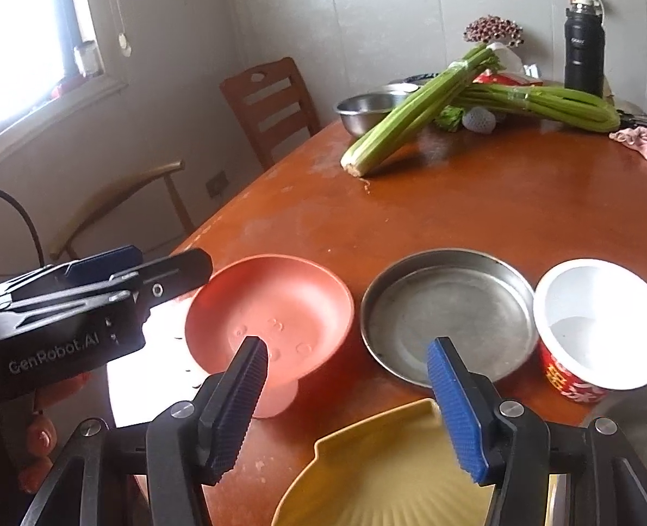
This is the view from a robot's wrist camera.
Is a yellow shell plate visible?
Yep

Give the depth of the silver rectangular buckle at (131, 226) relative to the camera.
I can't find the silver rectangular buckle in this picture.

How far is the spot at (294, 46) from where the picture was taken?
46.3 inches

